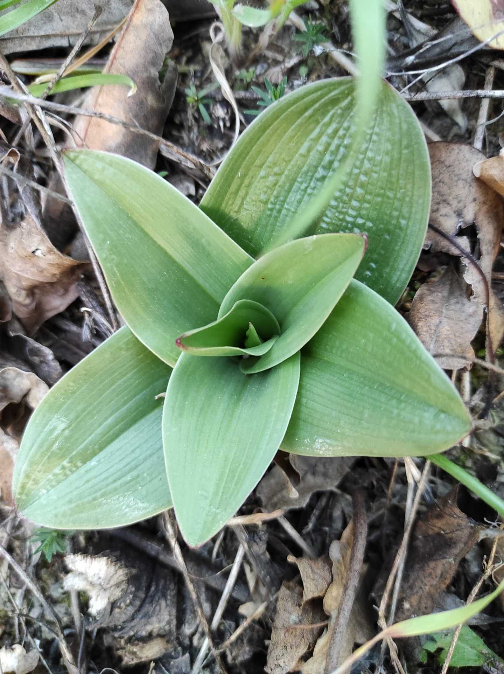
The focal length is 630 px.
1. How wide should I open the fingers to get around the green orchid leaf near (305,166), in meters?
About 0.063 meters across.
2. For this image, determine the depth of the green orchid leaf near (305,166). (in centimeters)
About 19.2 centimeters from the camera.
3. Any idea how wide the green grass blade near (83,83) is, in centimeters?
Looks like 0.4 centimeters.
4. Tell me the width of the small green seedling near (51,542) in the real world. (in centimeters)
Around 1.2 centimeters, I'd say.
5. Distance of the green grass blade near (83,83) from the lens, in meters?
I'd estimate 0.224 meters.
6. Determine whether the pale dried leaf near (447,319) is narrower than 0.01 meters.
No
